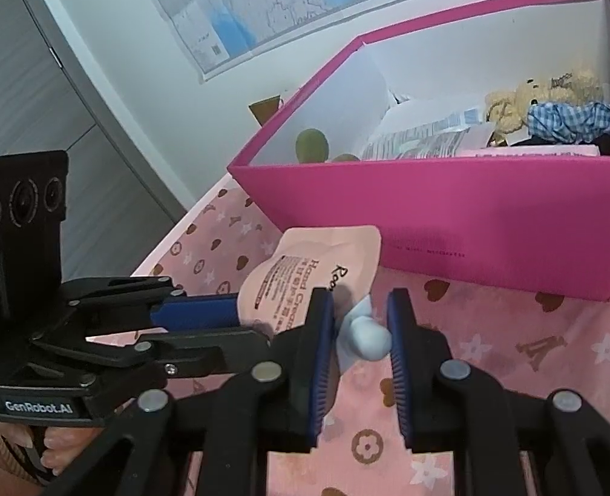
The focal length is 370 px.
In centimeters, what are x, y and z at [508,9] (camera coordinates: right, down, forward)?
(18.0, -21.6, 25.3)

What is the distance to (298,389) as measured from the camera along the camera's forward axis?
78mm

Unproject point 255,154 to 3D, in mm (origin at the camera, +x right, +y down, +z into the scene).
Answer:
(-45, -82, 324)

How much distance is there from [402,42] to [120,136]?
1.26 m

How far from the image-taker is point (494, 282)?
8.30 inches

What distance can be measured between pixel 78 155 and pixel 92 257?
1.276ft

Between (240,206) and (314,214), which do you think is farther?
(240,206)

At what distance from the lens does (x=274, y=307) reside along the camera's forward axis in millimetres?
141

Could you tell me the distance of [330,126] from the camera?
37.7cm

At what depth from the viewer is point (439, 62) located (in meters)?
0.35

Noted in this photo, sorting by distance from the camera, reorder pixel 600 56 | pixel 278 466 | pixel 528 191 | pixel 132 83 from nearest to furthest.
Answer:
pixel 528 191
pixel 278 466
pixel 600 56
pixel 132 83

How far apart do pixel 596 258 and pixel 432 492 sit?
0.14 m

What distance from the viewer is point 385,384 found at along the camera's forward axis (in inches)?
8.45

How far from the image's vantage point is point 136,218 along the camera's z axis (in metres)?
1.39

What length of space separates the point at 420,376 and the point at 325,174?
0.16 metres

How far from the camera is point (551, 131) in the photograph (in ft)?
0.70

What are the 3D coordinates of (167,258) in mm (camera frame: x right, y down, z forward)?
(-192, 17, 500)

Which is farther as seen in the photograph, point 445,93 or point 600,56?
point 445,93

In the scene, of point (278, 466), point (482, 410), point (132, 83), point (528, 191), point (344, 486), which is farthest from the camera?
point (132, 83)

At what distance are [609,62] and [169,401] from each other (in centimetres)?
39.0

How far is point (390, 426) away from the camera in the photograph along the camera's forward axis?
195 millimetres

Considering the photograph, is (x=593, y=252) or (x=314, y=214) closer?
(x=593, y=252)

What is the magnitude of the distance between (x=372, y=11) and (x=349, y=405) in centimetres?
42.4
